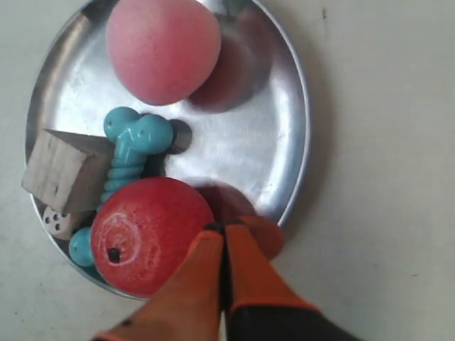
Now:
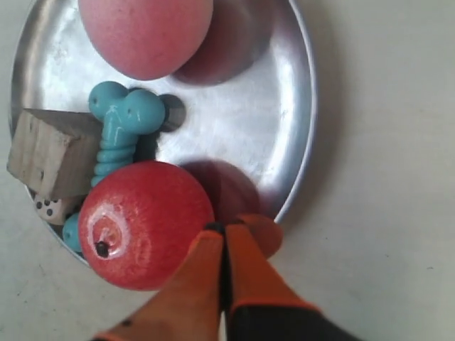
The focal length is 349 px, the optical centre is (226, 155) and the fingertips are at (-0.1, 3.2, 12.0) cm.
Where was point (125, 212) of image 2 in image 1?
[138, 219]
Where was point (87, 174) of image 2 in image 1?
[97, 190]
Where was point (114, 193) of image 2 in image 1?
[127, 202]
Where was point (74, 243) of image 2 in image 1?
[80, 256]
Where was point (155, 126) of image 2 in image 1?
[163, 146]
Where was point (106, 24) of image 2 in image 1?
[130, 56]
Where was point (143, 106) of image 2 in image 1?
[154, 128]
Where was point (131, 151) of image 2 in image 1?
[139, 170]
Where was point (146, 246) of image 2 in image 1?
[156, 251]
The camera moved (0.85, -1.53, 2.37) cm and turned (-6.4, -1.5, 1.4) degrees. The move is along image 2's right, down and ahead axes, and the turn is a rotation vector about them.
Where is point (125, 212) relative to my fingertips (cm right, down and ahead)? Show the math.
In image 1: (138, 219)
Lens distortion: small
Corrected for the turn = (138, 219) rotated by (6.4, 1.5, -1.4) degrees = (150, 181)
Disparity in y = 181 − 212 = -31 px
Pixels from centre = 181 − 155 = 26 px
Depth = (focal length × move down − pixels from centre × move ahead) / disparity = (349 × (-1.53) − 26 × 2.37) / (-31) = (-533.97 − 61.62) / (-31) = -595.59 / (-31) = 19.2 cm
Right of the camera = (x − centre x) × depth / focal length = (125 − 226) × 19.2 / 349 = -5.6 cm
Down from the camera = (y − centre y) × depth / focal length = (212 − 155) × 19.2 / 349 = 3.1 cm
From the fingertips = (right, down, depth) − fingertips = (-5.6, 3.1, 19.2) − (-0.1, 3.2, 12.0) = (-5.5, -0.1, 7.2) cm
Would closing now pinch that exact spot? no
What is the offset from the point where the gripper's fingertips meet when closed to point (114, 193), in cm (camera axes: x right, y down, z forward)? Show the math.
In image 1: (127, 202)
Lens distortion: small
Corrected for the turn = (127, 202) rotated by (6.4, 1.5, -1.4) degrees = (138, 165)
Disparity in y = 165 − 193 = -28 px
Pixels from centre = 165 − 155 = 10 px
Depth = (focal length × move down − pixels from centre × move ahead) / disparity = (349 × (-1.53) − 10 × 2.37) / (-28) = (-533.97 − 23.7) / (-28) = -557.67 / (-28) = 19.9 cm
Right of the camera = (x − centre x) × depth / focal length = (114 − 226) × 19.9 / 349 = -6.4 cm
Down from the camera = (y − centre y) × depth / focal length = (193 − 155) × 19.9 / 349 = 2.2 cm
From the fingertips = (right, down, depth) − fingertips = (-6.4, 2.2, 19.9) − (-0.1, 3.2, 12.0) = (-6.3, -1.0, 7.9) cm
Would closing now pinch that exact spot? no
